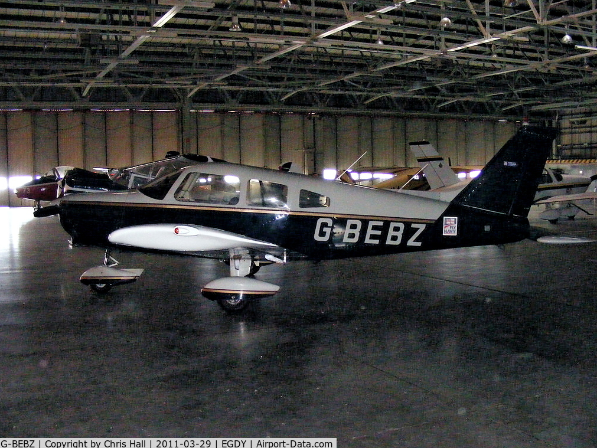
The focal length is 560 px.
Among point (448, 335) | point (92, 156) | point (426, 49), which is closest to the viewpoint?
point (448, 335)

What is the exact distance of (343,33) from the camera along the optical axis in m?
24.2

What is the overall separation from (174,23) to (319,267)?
14.7 metres

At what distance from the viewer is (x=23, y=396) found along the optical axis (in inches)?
172

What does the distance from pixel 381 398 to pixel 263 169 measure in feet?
14.3

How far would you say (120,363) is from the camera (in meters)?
5.20

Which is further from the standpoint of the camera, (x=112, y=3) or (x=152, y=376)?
(x=112, y=3)

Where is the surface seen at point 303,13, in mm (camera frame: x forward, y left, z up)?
(18246, -173, 6851)

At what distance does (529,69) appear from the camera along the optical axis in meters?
28.3

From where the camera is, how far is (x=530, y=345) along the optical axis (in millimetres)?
5698

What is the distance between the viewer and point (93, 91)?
33.8 meters

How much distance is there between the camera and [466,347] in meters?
5.63

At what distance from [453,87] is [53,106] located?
25.7 m

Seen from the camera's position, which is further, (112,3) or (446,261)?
(112,3)

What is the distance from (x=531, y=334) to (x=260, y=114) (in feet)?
117

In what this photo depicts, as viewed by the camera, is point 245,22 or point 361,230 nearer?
point 361,230

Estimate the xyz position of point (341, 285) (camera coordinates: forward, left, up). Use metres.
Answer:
(9.23, -0.71, -1.01)

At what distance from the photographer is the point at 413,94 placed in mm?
35039

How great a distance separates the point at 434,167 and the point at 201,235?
44.3 ft

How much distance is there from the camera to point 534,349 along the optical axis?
5569mm

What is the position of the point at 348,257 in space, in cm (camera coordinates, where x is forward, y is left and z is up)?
(805, -71, -48)

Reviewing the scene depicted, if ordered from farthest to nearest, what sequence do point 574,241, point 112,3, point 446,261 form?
point 112,3 → point 446,261 → point 574,241

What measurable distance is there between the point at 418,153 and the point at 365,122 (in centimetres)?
2351
